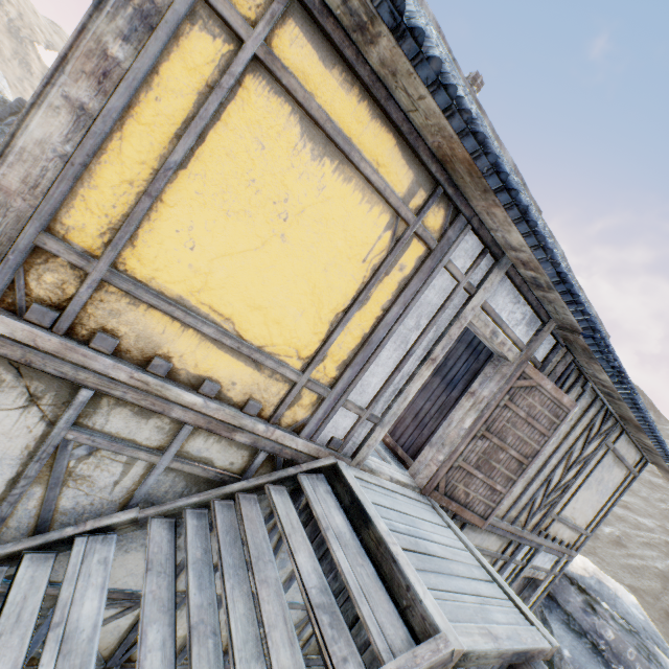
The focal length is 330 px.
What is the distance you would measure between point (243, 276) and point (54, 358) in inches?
53.4

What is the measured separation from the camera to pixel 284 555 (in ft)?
12.7

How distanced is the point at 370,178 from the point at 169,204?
1.54 m

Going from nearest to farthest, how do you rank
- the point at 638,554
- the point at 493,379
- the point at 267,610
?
the point at 267,610
the point at 493,379
the point at 638,554

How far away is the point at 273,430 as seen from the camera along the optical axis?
3170 millimetres

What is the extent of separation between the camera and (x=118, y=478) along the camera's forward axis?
2736 millimetres

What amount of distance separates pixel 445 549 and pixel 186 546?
2.45 meters

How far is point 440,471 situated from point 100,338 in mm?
4084

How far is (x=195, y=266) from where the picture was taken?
8.08 ft

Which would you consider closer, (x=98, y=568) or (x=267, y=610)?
(x=267, y=610)

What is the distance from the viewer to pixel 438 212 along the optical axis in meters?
3.16

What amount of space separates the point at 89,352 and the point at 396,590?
9.03 feet

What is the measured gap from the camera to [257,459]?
10.5ft

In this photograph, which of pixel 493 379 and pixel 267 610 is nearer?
pixel 267 610

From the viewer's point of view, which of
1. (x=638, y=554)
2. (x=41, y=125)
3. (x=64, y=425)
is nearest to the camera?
(x=41, y=125)

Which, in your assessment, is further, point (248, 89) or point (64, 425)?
point (64, 425)

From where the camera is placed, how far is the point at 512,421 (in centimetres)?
447

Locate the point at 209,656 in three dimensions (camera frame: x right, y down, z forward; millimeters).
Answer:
(-741, 1913, 1984)

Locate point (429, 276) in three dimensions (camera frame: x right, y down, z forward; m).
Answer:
(0.95, -0.58, 3.34)

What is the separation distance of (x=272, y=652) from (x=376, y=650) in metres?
0.62

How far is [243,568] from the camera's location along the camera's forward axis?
8.17 ft

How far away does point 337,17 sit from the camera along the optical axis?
2129 mm

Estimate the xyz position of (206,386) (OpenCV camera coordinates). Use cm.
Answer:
(-106, 43, 276)
